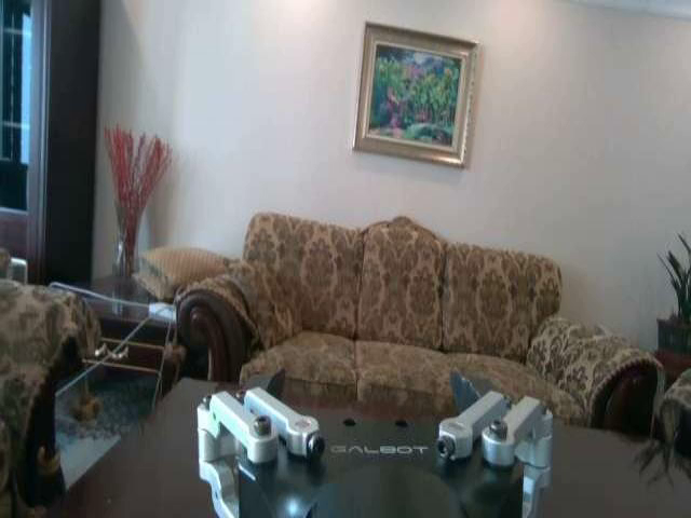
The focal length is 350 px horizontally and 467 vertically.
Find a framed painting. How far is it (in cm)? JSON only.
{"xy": [416, 94], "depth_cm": 238.3}
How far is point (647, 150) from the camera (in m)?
2.428
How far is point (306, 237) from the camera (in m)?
2.136
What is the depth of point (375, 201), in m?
2.421
